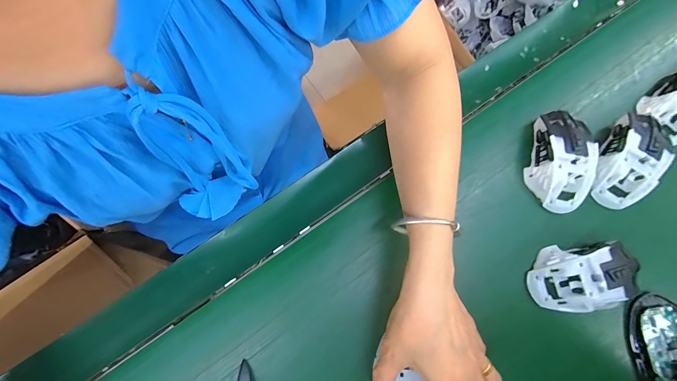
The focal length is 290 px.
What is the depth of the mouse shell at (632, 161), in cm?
33.7
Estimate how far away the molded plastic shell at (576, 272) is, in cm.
30.8
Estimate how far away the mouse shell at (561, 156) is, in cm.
33.6
